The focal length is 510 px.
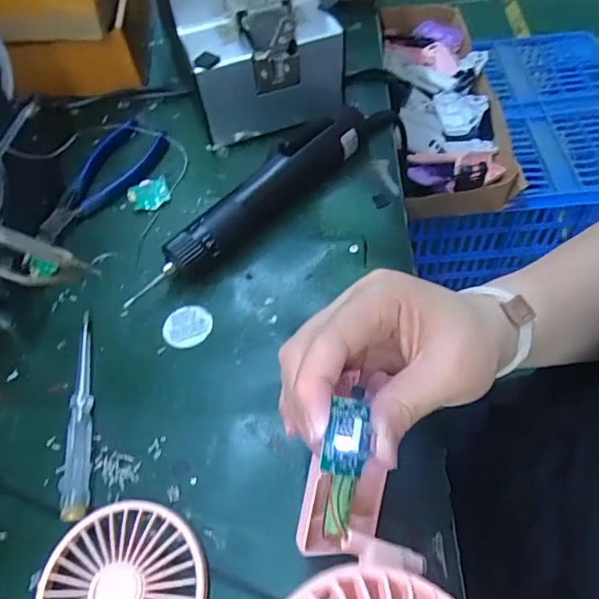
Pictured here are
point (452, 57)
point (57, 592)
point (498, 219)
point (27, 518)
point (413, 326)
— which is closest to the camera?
point (413, 326)

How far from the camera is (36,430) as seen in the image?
1.076 ft

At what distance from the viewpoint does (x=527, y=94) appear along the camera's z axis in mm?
956

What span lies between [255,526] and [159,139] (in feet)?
1.05

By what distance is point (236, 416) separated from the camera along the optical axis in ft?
1.07

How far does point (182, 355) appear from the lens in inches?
13.63

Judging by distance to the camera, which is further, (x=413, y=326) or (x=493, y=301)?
(x=493, y=301)

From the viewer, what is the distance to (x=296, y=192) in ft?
1.32

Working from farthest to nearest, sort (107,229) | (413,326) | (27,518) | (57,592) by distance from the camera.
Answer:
1. (107,229)
2. (27,518)
3. (57,592)
4. (413,326)

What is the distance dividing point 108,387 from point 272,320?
4.64 inches

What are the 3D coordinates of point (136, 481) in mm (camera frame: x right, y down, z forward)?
(-98, 109, 307)

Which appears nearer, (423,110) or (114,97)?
(114,97)

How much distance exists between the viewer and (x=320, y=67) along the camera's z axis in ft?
1.37

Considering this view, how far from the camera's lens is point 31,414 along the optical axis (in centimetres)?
33.2

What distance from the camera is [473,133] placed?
85.5cm

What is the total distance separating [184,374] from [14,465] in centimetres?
11.7

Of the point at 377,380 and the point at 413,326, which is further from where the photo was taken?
the point at 377,380

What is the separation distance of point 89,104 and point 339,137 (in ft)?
0.77

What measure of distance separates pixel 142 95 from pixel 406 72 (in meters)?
0.59

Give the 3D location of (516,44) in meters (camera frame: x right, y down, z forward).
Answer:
(0.440, -0.517, 1.034)

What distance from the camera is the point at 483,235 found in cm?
88.5

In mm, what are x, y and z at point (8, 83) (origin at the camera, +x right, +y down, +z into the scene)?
(-213, -159, 374)
